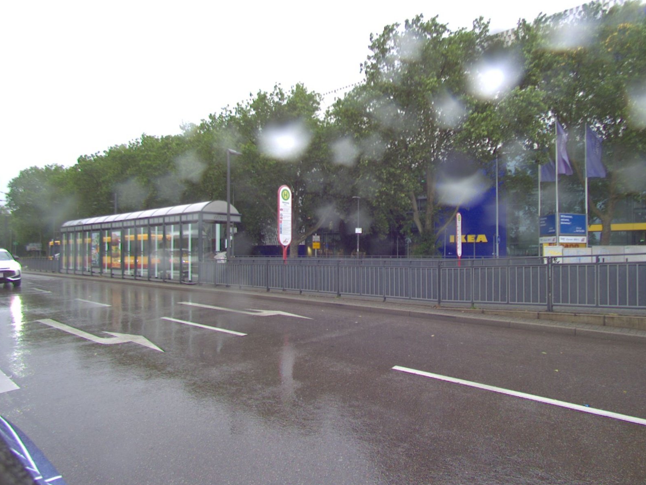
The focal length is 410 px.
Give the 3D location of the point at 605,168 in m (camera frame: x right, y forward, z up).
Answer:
(25.41, 35.35, 6.42)

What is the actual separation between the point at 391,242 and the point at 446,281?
198 ft

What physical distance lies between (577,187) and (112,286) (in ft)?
120

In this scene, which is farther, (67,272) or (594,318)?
(67,272)

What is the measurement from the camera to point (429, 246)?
35.1 m

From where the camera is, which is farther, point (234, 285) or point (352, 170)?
point (352, 170)

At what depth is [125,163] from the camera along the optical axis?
195ft

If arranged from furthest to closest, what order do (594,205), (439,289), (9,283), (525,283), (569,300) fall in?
(594,205) → (9,283) → (439,289) → (525,283) → (569,300)

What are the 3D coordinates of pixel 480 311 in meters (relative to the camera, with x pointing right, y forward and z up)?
(3.03, 7.70, -1.29)

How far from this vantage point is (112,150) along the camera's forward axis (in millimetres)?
64831

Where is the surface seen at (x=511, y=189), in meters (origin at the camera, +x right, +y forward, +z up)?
(17.82, 37.50, 4.84)

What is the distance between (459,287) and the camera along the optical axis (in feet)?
26.7

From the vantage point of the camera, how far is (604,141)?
3398 cm

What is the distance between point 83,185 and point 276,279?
61.7 meters

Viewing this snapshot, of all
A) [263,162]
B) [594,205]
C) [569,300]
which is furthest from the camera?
[263,162]

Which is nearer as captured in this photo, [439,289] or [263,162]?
[439,289]

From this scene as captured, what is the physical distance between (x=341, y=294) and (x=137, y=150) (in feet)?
195

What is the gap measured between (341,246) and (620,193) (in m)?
35.3

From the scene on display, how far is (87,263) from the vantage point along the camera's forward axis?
77.5ft

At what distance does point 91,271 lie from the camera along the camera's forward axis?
74.0ft

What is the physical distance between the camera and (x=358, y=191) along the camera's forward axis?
3965 cm

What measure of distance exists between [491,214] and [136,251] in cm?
4963

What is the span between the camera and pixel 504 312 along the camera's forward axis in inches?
290
